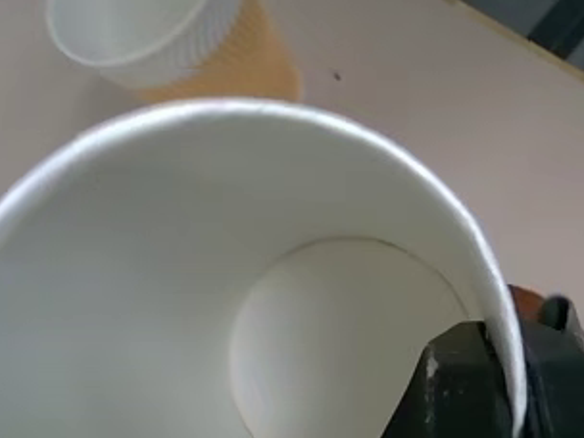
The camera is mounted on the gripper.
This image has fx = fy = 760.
The actual distance between the held cup at (177,400) and the point at (381,108) is close to two hundred ten millimetres.
The actual distance between the point at (371,283) and the point at (250,402) is close to thirty-five millimetres.
The actual distance between the point at (502,333) and the point at (229,300) is close to seventy-eight millimetres.
The actual distance between the point at (304,62) and the point at (200,16) is close to eighty-two millimetres.
The point at (229,300) sits one hundred forty-four millimetres from the camera.
When the point at (200,16) and the point at (371,283) are compared by distance to the camera, the closer is the point at (371,283).
Of the point at (502,333) and the held cup at (177,400), the camera is farther from the held cup at (177,400).
